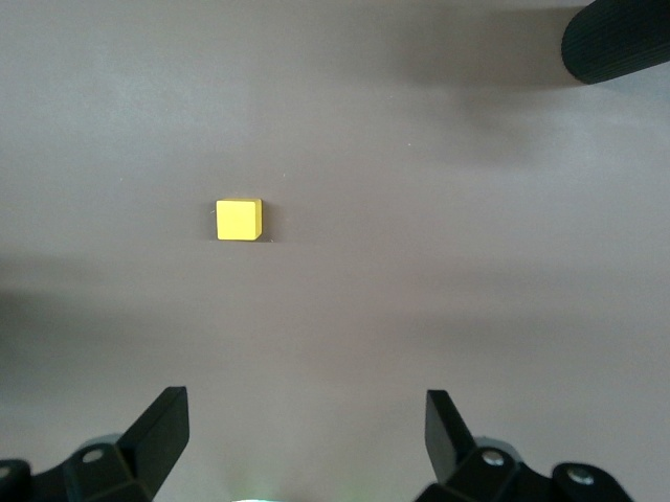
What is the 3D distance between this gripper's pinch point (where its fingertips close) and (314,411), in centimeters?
50.0

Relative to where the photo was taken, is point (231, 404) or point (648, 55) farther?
point (231, 404)

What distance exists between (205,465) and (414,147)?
0.586 m

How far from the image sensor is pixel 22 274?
0.577m

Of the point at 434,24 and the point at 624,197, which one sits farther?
the point at 624,197

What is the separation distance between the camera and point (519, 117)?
540 millimetres

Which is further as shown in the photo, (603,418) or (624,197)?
(603,418)

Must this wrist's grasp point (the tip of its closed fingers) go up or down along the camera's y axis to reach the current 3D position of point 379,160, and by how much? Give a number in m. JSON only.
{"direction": "up", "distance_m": 0.185}

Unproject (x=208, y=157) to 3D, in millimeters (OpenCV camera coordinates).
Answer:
(-174, -129, 547)

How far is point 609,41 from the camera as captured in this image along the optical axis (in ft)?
1.411

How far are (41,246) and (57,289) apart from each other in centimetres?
6.5

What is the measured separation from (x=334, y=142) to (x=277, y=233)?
0.147 m

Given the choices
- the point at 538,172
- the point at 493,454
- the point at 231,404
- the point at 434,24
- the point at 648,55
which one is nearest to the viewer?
the point at 493,454

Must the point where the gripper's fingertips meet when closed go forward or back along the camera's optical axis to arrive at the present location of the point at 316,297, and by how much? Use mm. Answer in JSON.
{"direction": "forward", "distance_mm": 425}

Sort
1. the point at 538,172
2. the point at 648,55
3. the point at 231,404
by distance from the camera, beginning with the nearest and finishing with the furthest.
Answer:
the point at 648,55, the point at 538,172, the point at 231,404

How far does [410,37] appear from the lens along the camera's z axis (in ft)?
1.699

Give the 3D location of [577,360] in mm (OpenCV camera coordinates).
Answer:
(366, 164, 613)

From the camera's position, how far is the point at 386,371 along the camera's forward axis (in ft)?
2.014

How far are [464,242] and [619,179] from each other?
0.230 metres

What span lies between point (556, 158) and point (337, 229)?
1.035 ft

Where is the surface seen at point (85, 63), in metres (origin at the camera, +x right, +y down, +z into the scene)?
(-0.327, -0.246, 0.520)

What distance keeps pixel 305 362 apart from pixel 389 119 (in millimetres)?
369

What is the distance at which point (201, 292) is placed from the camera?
0.585m

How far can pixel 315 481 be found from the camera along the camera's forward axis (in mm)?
652

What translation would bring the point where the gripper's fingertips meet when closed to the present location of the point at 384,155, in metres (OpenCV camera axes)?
(0.074, -0.192, 0.384)

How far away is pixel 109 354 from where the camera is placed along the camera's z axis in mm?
603

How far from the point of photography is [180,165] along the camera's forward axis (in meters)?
0.548
